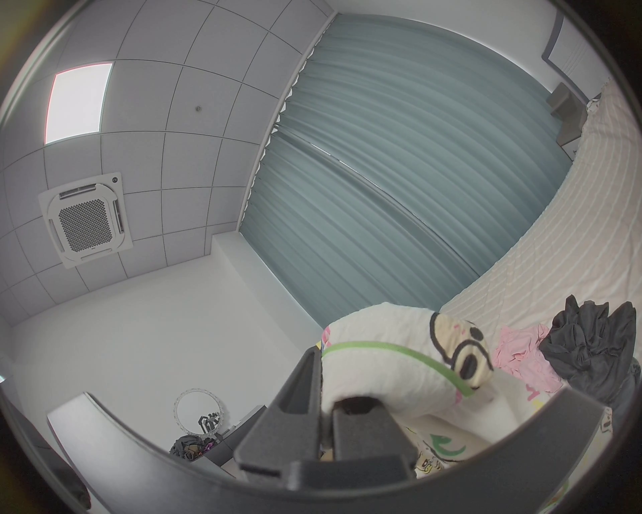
When you look at this picture and think about how far things are from the camera, which would you say is nearer, point column 379, row 151 or point column 232, row 269? Answer: Point column 379, row 151.
Estimate the camera's range to point column 350, row 303. [centimetres] No need to be exact. Don't use digits. Answer: One hundred eighty centimetres.
Along the viewing direction, how far away is point column 229, row 225, in centimetres? No need to be exact. Don't use digits. Answer: Two hundred forty-seven centimetres.
Of the two, point column 200, row 332 and point column 254, row 226, which one is farther back? Answer: Point column 254, row 226.
I'd like the distance from the camera to point column 164, row 264. [centimetres] No need to be exact. Don't use digits. Answer: One hundred ninety-two centimetres.
Estimate, in the real 3D scene, the distance from point column 229, row 225 to point column 232, row 269. [centimetres] No need to be exact. Don't use digits. Answer: Seventy-six centimetres.
